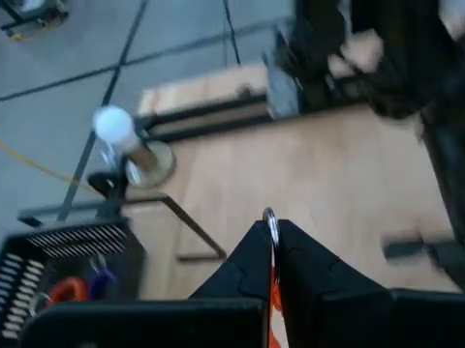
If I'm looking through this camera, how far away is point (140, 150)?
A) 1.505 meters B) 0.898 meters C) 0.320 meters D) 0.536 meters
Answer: D)
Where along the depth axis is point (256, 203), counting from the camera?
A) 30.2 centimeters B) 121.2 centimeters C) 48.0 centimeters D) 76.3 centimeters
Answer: C)
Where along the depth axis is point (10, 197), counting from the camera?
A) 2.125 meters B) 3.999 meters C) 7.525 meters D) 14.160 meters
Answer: A)
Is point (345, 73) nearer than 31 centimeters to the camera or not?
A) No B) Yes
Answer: A)
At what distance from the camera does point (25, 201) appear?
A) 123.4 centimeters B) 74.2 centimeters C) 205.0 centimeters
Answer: C)
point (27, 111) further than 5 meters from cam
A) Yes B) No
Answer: B)
